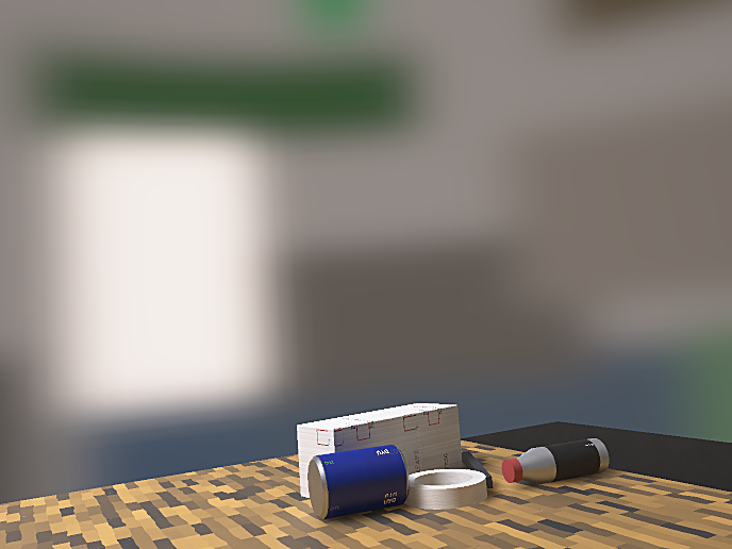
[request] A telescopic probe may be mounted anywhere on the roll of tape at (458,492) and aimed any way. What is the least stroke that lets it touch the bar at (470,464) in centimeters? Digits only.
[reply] 0.7
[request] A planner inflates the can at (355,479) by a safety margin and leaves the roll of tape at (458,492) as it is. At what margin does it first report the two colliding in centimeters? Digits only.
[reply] 0.4
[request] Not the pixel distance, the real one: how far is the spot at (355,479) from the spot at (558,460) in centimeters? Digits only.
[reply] 28.0
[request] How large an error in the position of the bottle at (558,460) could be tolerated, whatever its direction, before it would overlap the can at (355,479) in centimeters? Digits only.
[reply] 14.5
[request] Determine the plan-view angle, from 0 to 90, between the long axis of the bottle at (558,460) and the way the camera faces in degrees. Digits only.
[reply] 69
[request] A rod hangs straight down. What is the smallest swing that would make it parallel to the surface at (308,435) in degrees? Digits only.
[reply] 0
